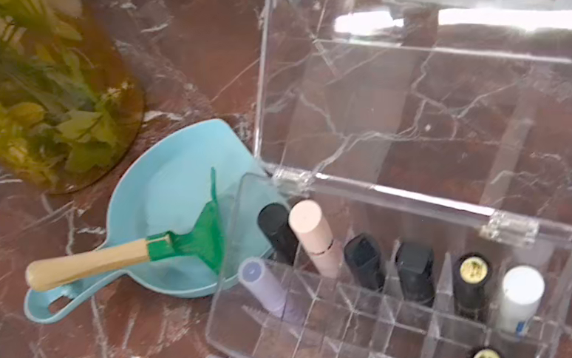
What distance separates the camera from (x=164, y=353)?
1.193 feet

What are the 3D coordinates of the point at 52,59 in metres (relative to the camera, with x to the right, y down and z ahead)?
(-0.188, -0.085, 0.429)

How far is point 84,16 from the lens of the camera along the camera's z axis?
0.445 metres

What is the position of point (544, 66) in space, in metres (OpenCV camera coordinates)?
(0.117, -0.045, 0.235)

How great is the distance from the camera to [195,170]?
441mm

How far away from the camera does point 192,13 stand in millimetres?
548

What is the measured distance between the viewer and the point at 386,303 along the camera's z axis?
28.5 cm

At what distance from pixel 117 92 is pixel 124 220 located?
11.7cm

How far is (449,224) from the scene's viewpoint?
253 millimetres

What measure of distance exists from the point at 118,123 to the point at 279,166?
23.7cm

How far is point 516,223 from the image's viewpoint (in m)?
0.234

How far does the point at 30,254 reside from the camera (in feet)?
1.505

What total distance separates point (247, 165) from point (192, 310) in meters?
0.121

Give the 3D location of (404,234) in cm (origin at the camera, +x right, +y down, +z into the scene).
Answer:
(6.5, 3.0, 27.2)

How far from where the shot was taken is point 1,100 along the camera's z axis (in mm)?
423
